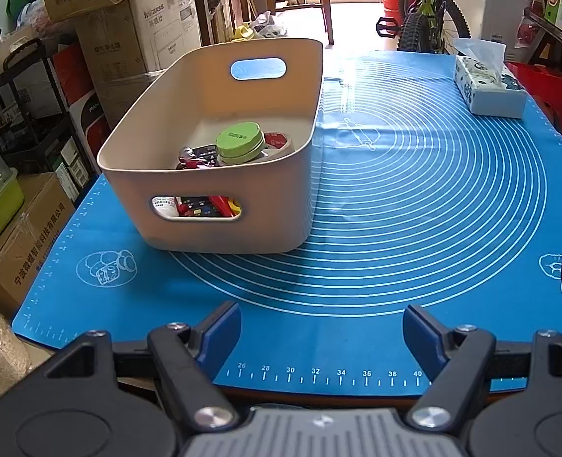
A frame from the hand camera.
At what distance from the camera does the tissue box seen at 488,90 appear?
46.7 cm
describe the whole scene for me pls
A table is covered with a blue cloth patterned with thin white curved lines, and a beige bin full of assorted small items sits on its left side. A tissue box is near the far right corner, and the dark gripper with two blue-padded fingers is at the bottom. Cardboard boxes and other clutter are around the table, with part of a bike in the background.
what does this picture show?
A robot-style gripper facing a blue-covered table with a beige bin of small items and a tissue box on it, in a cluttered room.
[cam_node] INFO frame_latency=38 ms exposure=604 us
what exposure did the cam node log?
The logged exposure was 604 us.
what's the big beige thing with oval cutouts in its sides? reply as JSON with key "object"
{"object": "storage bin"}
